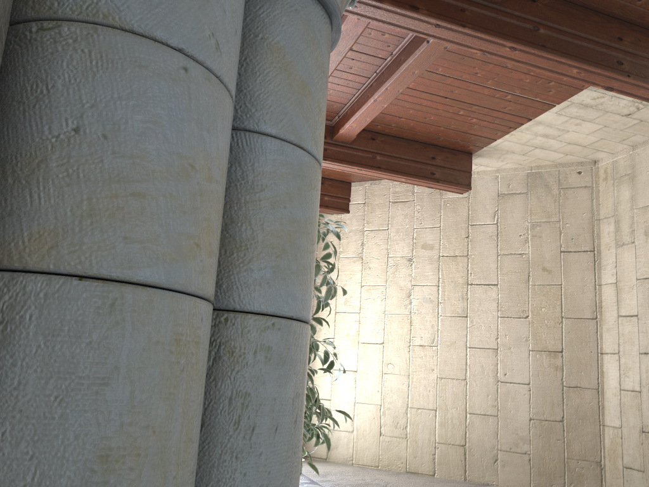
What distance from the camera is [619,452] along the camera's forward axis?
5.14 meters

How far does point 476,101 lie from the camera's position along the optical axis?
4.76 metres

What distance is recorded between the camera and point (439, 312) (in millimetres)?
6202

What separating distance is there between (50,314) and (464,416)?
19.2ft

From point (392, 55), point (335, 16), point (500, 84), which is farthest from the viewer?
point (500, 84)

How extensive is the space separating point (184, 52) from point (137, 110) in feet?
0.28

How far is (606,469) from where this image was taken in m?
5.25

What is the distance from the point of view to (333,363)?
7.21 feet

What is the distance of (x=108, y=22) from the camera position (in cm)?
51

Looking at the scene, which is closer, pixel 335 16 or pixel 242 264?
pixel 242 264

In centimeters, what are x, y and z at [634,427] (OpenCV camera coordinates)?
(277, 141, 502)

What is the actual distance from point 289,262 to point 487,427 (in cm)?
556

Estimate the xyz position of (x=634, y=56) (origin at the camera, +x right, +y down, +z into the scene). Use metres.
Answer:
(1.97, -1.35, 3.57)

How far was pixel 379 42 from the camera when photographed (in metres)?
4.01

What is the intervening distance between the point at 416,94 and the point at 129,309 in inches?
180

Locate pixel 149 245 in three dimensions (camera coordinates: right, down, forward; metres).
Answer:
(-0.16, -0.02, 0.51)

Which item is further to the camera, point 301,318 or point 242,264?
point 301,318

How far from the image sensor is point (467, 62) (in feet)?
13.7

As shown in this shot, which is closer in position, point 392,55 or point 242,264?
point 242,264

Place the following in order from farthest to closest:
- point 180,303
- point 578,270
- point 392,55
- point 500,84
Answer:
point 578,270
point 500,84
point 392,55
point 180,303

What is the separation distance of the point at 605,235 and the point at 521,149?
3.90 feet

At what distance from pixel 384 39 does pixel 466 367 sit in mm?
3499

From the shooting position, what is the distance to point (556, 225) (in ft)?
19.2
